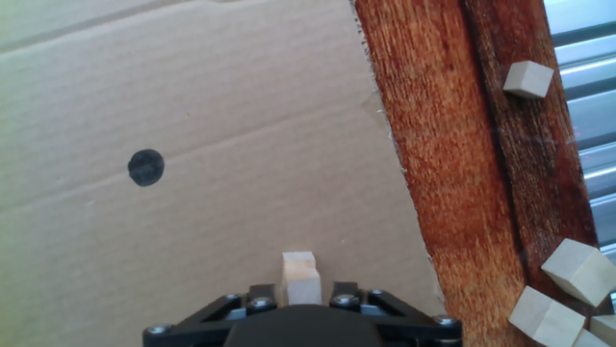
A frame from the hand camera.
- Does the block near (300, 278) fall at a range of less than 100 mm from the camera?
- no
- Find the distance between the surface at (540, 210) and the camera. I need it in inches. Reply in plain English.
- The surface at (540, 210) sits 12.7 in from the camera.
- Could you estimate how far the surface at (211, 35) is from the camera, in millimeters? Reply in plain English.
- From where the picture was taken, the surface at (211, 35) is about 269 mm away.
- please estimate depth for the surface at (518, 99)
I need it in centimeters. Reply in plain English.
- The distance from the camera to the surface at (518, 99) is 31.2 cm.
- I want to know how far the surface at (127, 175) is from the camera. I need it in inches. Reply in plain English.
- The camera is separated from the surface at (127, 175) by 10.6 in.
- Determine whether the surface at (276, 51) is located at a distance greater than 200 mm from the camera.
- yes
